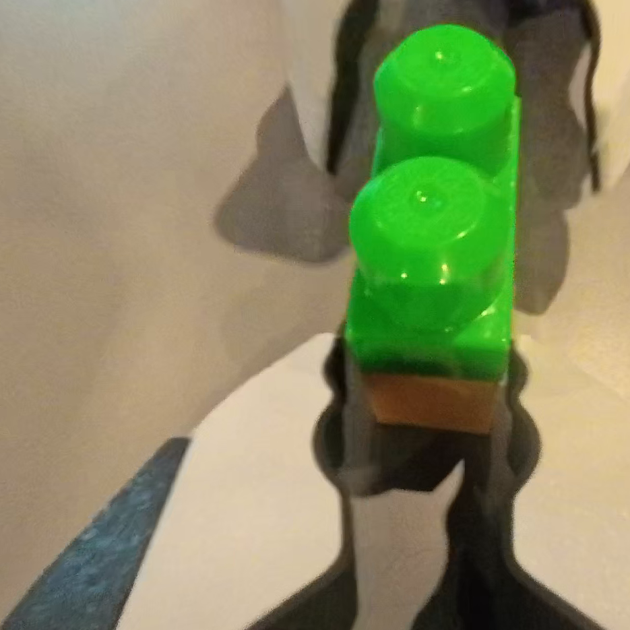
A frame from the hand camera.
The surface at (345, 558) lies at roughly 0.07 meters from the camera.
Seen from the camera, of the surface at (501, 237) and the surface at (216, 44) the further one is the surface at (216, 44).
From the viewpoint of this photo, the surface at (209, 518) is 0.08 meters away.
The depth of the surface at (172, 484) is 0.09 meters.
